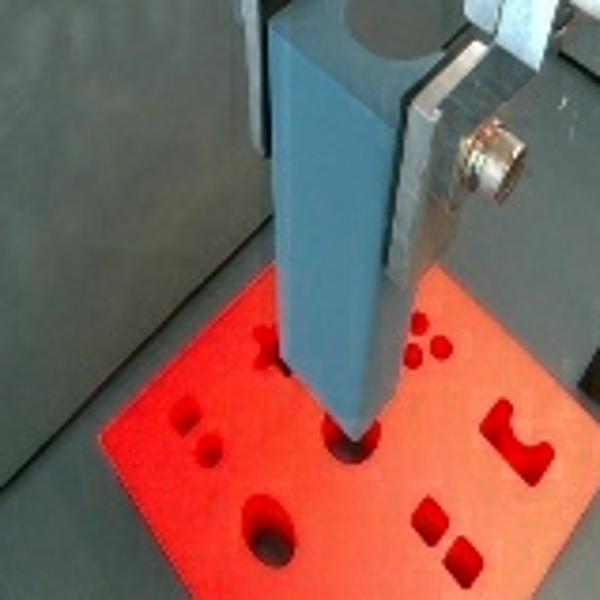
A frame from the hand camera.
How far is the point at (216, 213) away from the red board at (556, 503)? Answer: 28.8 centimetres.
Can you tell how far the red board at (556, 503) is from the camera? Answer: 33.8 centimetres.
Estimate the distance that separates the point at (526, 413) and the point at (194, 179). Answer: 27.1 centimetres.
Please estimate how far the point at (518, 435) lies from the point at (284, 401). Answer: 14.4 centimetres.
Please verify whether the lens is less than 76 centimetres from the point at (371, 511). Answer: Yes.
Quick check: how far is the point at (88, 190) from the point at (371, 511)? Answer: 25.5 centimetres.
Say the depth of the point at (194, 179). Answer: 46.0 centimetres.
Depth of the point at (88, 190) from the viewer? Answer: 41.9 centimetres.
